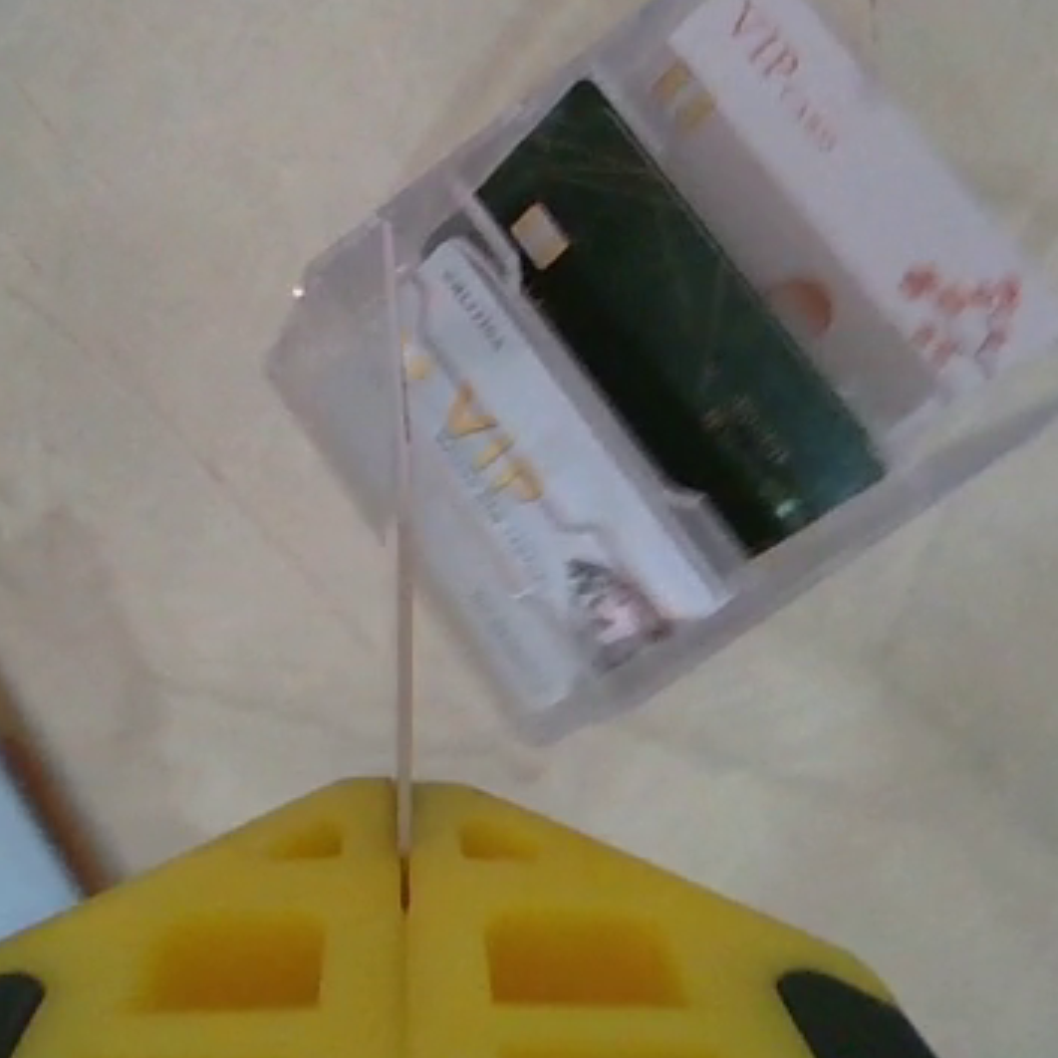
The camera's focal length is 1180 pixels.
- What's the physical length of the dark green card at (682, 345) in cm? A rough figure will do.
= 9
- How much distance separates the camera from the dark green card at (682, 345) in cm? A rough figure will do.
= 22
- More than 5 cm wide: is that true of the dark green card at (682, 345)?
= nope
